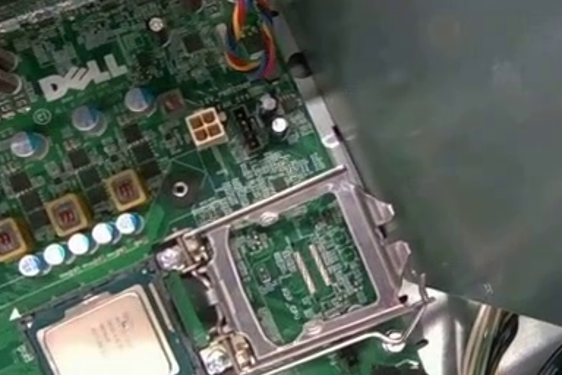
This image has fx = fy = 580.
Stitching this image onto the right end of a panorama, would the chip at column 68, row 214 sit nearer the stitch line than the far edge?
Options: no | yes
yes
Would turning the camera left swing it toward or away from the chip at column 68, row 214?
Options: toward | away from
toward
